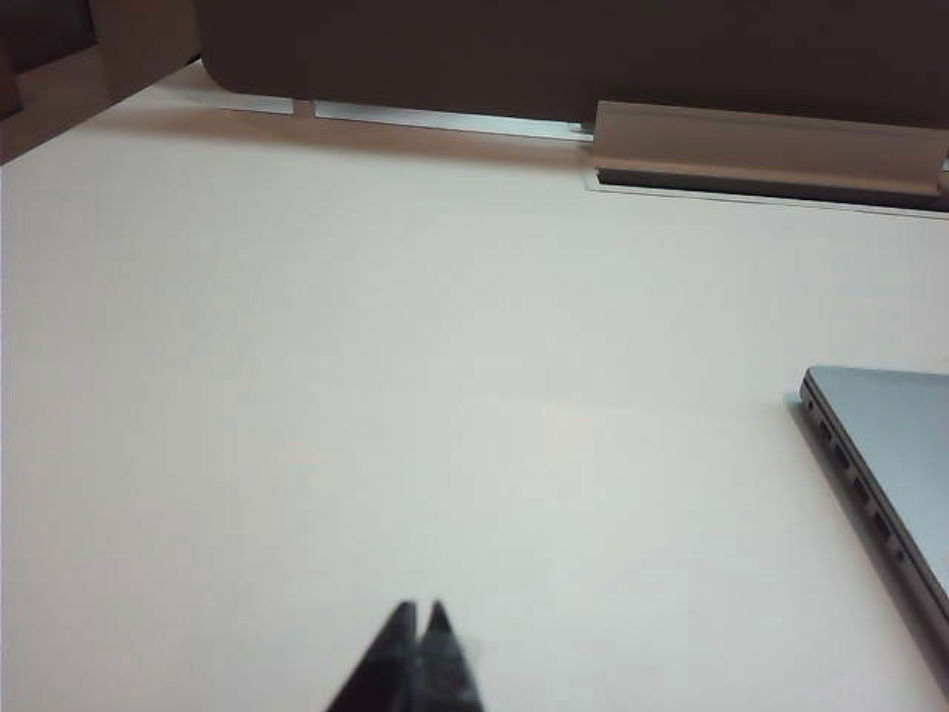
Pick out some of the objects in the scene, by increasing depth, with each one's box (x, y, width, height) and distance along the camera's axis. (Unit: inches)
silver laptop: [801, 366, 148, 284]; 12.8 in
dark desk divider panel: [196, 0, 753, 128]; 26.5 in

